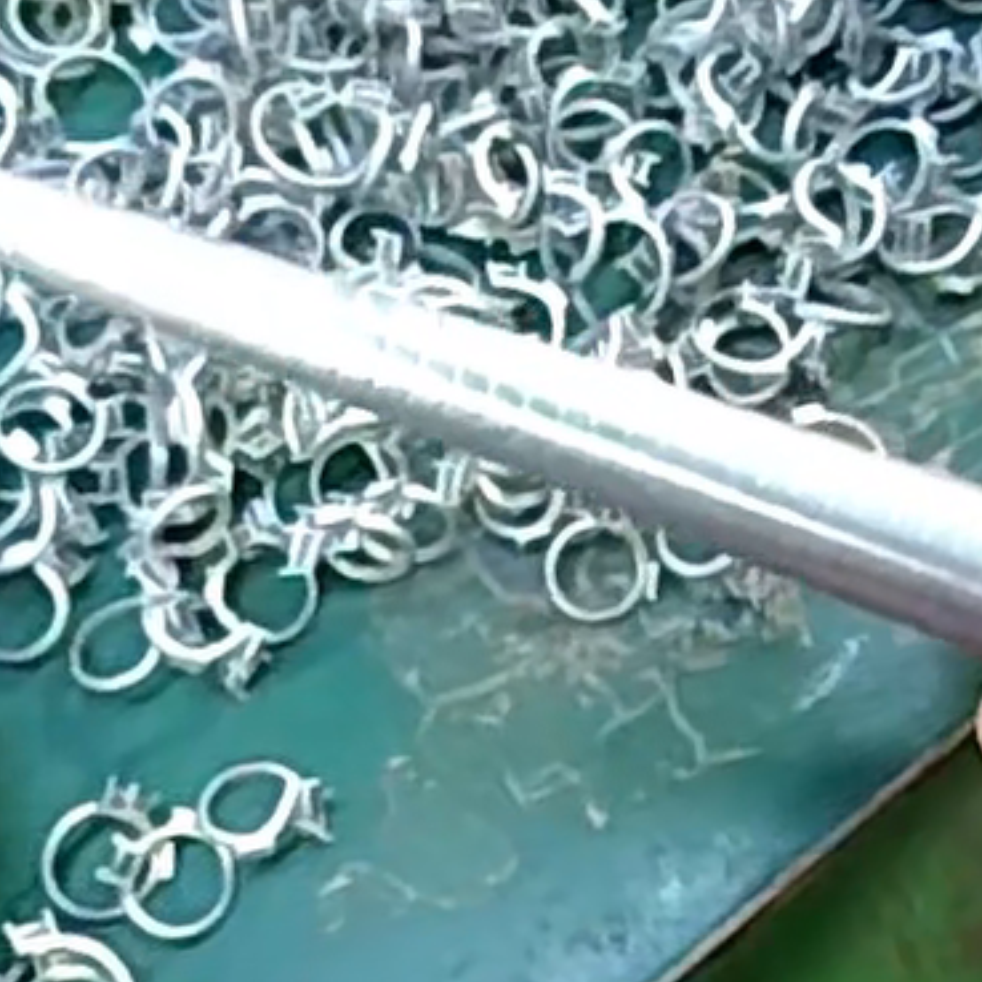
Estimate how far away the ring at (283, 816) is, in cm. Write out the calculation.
Opposite edges: (196, 810), (326, 810)
Actual size ≈ 2.1 cm
Size in the image = 326 - 196 = 130 px
Focal length ≈ 1910 px
Distance from the camera = focal length × actual size / size in the image = 1910 × 2.1 / 130 = 30.9 cm
